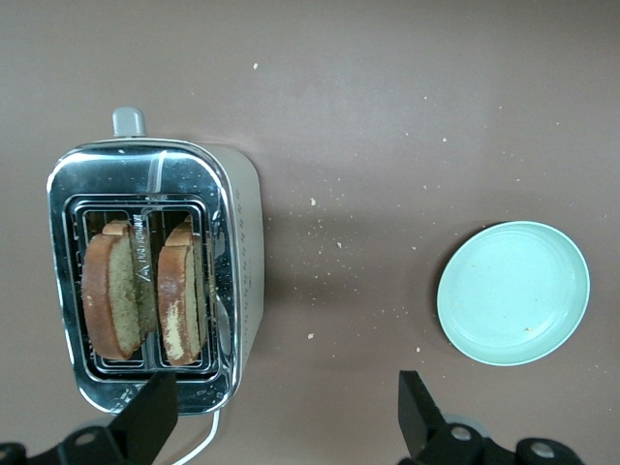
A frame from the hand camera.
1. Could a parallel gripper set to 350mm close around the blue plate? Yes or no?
Yes.
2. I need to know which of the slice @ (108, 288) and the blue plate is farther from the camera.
blue plate
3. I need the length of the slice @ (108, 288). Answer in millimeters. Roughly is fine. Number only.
97
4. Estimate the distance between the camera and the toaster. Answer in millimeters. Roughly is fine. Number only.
294
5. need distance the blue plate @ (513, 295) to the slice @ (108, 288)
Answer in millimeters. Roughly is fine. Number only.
482
